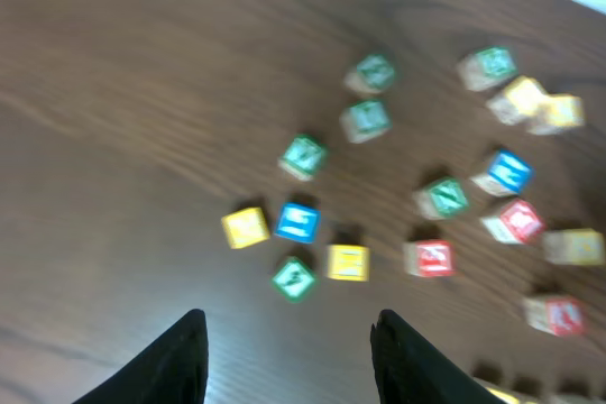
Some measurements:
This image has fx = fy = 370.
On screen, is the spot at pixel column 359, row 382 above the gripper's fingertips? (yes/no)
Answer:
No.
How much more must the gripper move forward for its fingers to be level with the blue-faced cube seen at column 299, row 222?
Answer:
21.4 cm.
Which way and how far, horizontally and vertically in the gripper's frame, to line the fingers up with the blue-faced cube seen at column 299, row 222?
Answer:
1.0 cm to the right, 8.8 cm down.
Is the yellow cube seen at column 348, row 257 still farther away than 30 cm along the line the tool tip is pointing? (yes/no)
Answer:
No.
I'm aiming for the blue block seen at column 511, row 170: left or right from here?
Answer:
Right.
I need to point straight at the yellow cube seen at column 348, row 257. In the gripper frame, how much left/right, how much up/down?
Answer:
5.4 cm to the right, 11.5 cm down.
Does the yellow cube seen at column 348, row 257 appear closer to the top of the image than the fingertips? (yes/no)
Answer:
Yes.
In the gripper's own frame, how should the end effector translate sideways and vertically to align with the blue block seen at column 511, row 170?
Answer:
21.1 cm to the right, 5.1 cm down.
